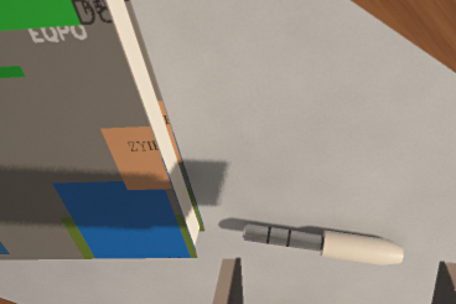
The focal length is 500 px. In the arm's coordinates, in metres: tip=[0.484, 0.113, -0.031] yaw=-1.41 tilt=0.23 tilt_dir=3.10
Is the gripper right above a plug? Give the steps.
Plug: pixel (330, 243)
Going straight down, the gripper lands at: (338, 166)
Gap right in the picture ≈ -0.001 m
Gap up in the picture ≈ -0.030 m
Picture right, in the arm's axes = (cos(yaw), sin(yaw)) = (cos(-1.41), sin(-1.41)) = (0.160, -0.987)
Picture up, in the arm's axes = (-sin(yaw), cos(yaw)) = (0.987, 0.160)
Move = gap right × picture right + gap up × picture up = -0.001 × (0.160, -0.987) + (-0.030) × (0.987, 0.160) = (-0.030, -0.004) m
New position = tip + move = (0.484, 0.113) + (-0.030, -0.004) = (0.454, 0.109) m
Length of the move = √((-0.030)² + (-0.004)²) = 0.030 m
Lined up (within 0.02 m)? 0.030 ≥ 0.02, so no
